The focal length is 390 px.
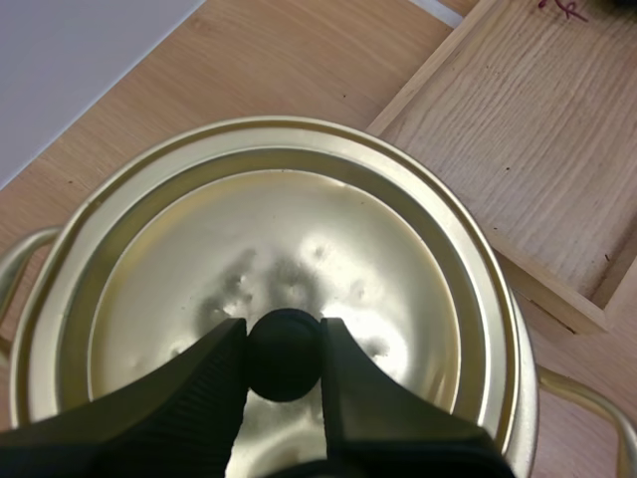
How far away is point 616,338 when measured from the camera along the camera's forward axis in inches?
8.34

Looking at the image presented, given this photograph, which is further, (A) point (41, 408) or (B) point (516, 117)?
(B) point (516, 117)

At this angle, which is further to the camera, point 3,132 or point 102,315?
point 3,132

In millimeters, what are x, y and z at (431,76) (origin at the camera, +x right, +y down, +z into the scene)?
(61, -94, 223)

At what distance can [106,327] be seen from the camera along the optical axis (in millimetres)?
138

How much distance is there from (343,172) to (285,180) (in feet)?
0.075

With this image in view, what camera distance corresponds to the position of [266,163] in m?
0.150

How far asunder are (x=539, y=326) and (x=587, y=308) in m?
0.028

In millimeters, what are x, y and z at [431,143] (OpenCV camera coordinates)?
(62, -55, 227)

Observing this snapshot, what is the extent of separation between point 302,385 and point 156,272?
0.227ft

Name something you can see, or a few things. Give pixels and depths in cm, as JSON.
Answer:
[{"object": "gold lid", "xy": [300, 240], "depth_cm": 14.8}]

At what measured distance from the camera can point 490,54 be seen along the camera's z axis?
24.4cm

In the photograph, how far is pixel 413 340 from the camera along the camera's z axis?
0.141m

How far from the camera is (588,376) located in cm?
20.7

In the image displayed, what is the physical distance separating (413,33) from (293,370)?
236 mm

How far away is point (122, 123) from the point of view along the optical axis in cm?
23.4

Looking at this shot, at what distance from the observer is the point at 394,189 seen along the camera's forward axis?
14.7 centimetres

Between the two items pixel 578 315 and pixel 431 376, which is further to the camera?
pixel 578 315
